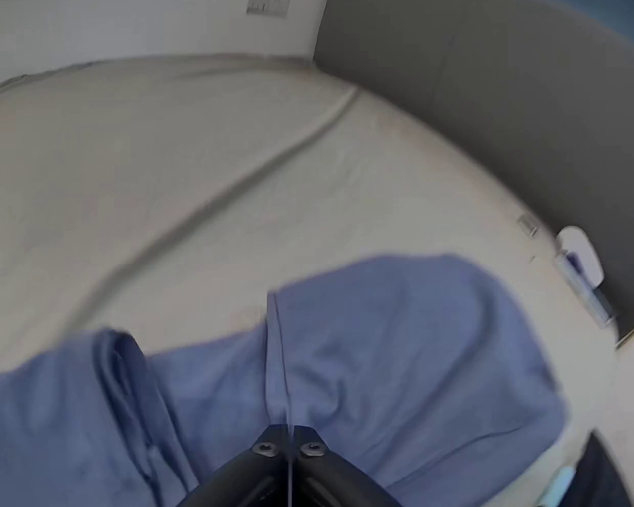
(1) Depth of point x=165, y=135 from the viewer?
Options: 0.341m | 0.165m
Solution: 0.341m
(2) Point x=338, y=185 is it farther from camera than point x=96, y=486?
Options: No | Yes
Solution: Yes
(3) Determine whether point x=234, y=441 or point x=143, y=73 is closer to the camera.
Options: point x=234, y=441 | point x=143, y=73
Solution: point x=234, y=441
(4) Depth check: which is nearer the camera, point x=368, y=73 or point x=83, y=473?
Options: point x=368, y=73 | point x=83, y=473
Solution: point x=83, y=473
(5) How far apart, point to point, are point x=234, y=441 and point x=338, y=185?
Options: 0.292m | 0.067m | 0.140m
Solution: 0.292m
